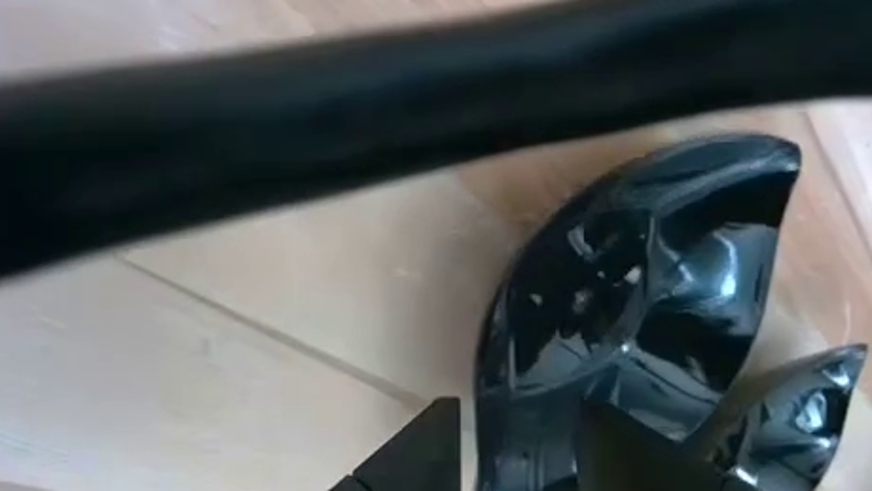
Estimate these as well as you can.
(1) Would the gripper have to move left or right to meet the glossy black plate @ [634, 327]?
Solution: Right, that's it.
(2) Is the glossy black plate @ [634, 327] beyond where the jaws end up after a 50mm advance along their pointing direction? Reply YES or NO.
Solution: NO.
